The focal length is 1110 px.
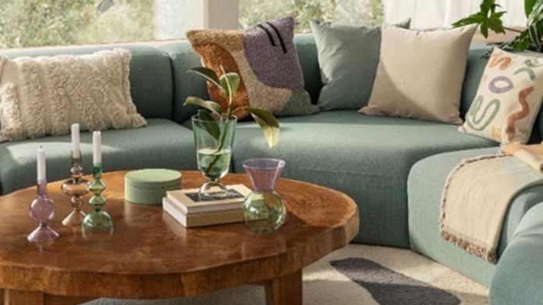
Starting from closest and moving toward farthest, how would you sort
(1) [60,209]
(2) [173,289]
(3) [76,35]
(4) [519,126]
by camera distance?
(2) [173,289]
(1) [60,209]
(4) [519,126]
(3) [76,35]

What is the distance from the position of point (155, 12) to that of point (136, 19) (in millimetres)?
135

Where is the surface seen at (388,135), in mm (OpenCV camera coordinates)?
(457, -67, 4306)

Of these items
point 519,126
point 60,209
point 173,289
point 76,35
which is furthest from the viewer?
point 76,35

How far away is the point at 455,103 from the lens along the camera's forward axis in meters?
4.62

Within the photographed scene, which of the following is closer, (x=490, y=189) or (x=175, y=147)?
(x=490, y=189)

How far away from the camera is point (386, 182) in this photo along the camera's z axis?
4.07 metres

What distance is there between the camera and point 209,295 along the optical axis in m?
3.59

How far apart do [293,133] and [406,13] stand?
91.4 inches

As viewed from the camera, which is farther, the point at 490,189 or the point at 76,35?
the point at 76,35

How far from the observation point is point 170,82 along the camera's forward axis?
4.80 m

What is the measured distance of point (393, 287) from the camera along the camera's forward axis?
12.0 ft

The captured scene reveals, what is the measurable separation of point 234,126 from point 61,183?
25.9 inches

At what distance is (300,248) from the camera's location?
9.74 ft

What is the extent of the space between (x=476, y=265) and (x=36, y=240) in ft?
4.72

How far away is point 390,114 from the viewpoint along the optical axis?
471 cm

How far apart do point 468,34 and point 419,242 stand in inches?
43.8

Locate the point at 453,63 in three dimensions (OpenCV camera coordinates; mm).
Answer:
(769, -373, 4635)

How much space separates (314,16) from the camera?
22.8 feet

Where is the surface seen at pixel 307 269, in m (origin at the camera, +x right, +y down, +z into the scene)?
(0.13, 0.40, 3.87)

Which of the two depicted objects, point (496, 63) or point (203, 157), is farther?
point (496, 63)

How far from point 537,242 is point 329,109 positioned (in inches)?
80.2

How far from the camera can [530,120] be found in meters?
4.14
